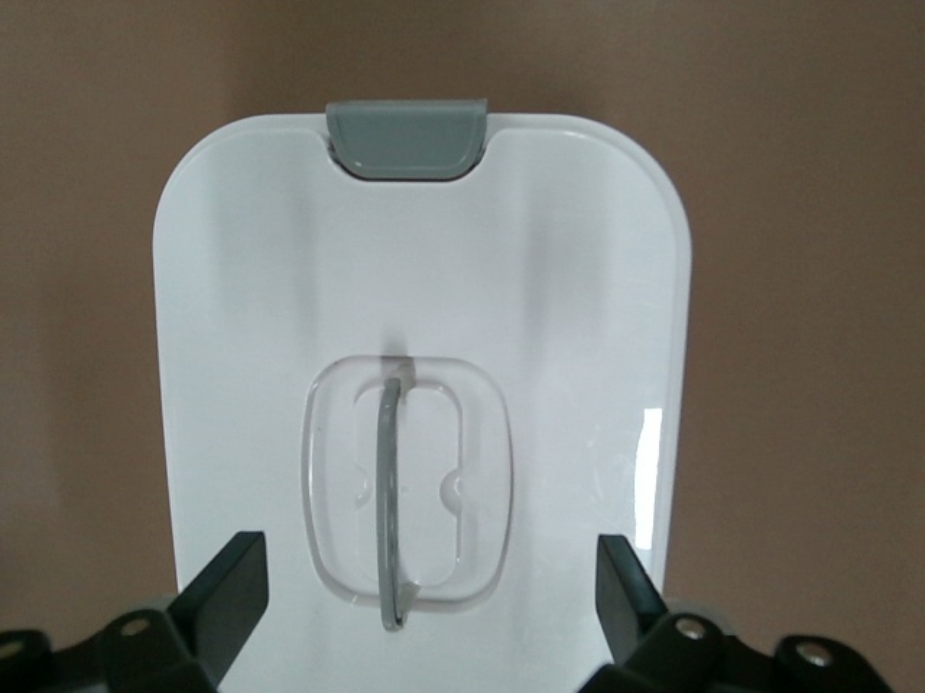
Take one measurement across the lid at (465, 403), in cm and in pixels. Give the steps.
Real size: about 23.2 cm
Edges: (162, 403), (680, 403)
Size in pixels = 680 - 162 = 518 px
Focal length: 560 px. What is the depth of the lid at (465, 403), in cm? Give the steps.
Distance from the camera = focal length * real size / size in pixels = 560 * 23.2 / 518 = 25.1 cm
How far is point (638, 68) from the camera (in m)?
0.351
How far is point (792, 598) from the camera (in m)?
0.402
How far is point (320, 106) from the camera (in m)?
0.372
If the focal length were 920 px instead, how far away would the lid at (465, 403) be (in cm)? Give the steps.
Distance from the camera = focal length * real size / size in pixels = 920 * 23.2 / 518 = 41.2 cm
